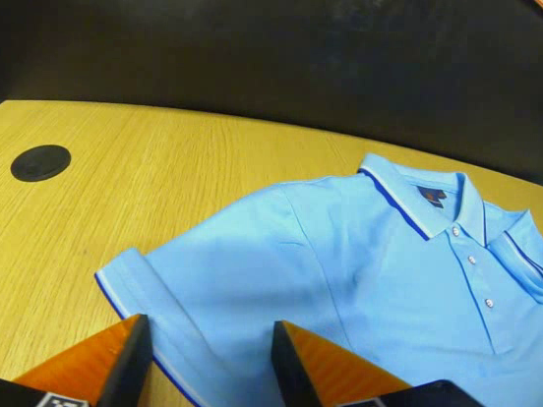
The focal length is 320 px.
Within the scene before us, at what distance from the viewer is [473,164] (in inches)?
16.04

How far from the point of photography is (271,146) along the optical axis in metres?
0.30

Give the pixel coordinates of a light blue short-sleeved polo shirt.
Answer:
(373, 285)

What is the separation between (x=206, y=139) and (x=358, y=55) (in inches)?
7.29

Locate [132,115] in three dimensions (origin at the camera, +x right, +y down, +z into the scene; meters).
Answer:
(-0.137, -0.102, 0.283)

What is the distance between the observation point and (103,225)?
0.18 metres

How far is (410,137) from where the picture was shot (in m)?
0.37

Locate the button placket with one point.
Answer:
(476,275)

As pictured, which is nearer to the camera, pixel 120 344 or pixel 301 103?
pixel 120 344

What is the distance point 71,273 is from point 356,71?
32.4cm

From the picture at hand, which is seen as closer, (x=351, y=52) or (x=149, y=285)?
(x=149, y=285)

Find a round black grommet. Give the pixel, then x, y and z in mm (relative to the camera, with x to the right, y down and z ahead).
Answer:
(40, 162), at (-182, -38, 200)

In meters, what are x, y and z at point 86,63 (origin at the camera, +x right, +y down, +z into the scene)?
(-0.182, -0.166, 0.251)

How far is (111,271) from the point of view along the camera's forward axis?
143 millimetres

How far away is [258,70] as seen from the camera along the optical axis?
0.943 feet

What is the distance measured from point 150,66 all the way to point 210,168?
0.467 ft

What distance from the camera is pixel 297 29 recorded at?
0.26 metres

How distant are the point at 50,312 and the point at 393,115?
0.38 metres

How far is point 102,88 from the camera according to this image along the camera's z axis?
278mm

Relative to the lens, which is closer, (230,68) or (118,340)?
(118,340)
